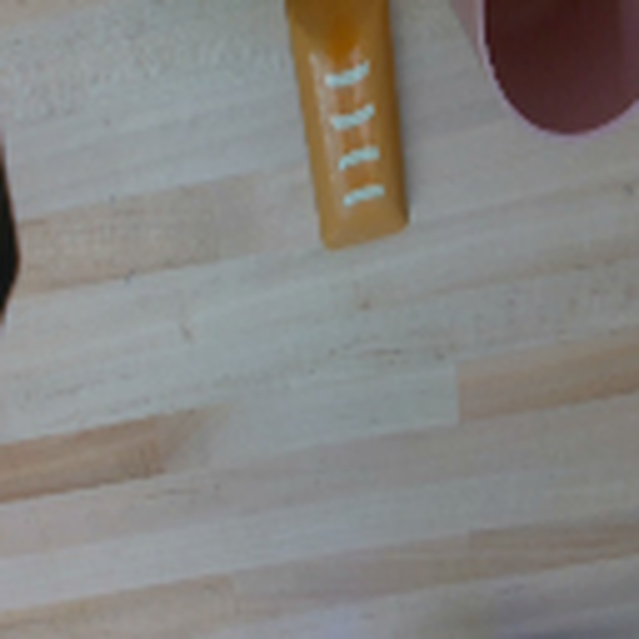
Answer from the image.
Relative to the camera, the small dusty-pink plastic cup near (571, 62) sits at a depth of 25.1 centimetres.
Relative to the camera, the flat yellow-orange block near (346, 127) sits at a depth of 30.1 centimetres.
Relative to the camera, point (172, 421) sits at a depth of 39.1 centimetres.
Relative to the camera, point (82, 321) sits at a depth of 36.4 centimetres.
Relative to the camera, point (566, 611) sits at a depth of 45.6 centimetres.
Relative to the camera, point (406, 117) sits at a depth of 32.0 centimetres.
